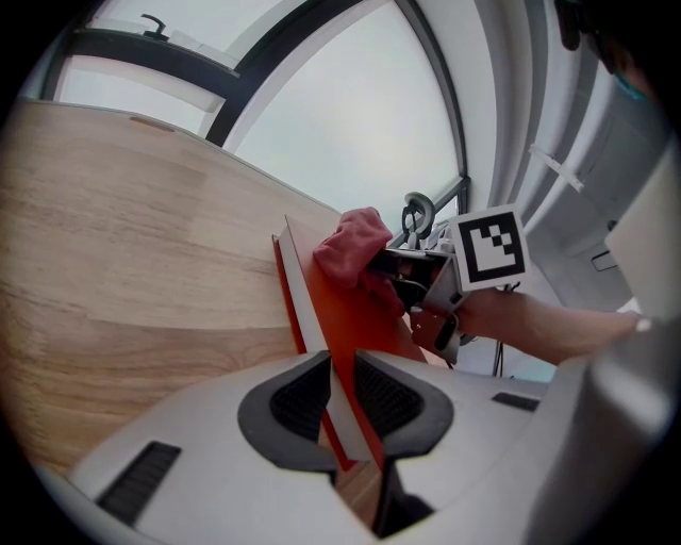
Q: What distance separates the surface at (x=246, y=165) from the surface at (x=370, y=278) (cm)?
A: 38.1 cm
Q: What distance separates the surface at (x=378, y=374) from the surface at (x=368, y=396) (cm)?
A: 2.2 cm
Q: What distance separates the surface at (x=361, y=132) from the surface at (x=387, y=310) (cm)?
A: 94.9 cm
Q: what is distance of the surface at (x=387, y=310) to the camera
Answer in cm.
A: 19.8 cm
Q: Which is nearer to us in this shot, the surface at (x=283, y=178) or the surface at (x=368, y=396)?
A: the surface at (x=368, y=396)
Q: The surface at (x=378, y=374) and the surface at (x=370, y=278): which one is nearer to the camera?
A: the surface at (x=378, y=374)
Q: What's the depth of the surface at (x=361, y=132) in this frame (cm)?
A: 70.2 cm
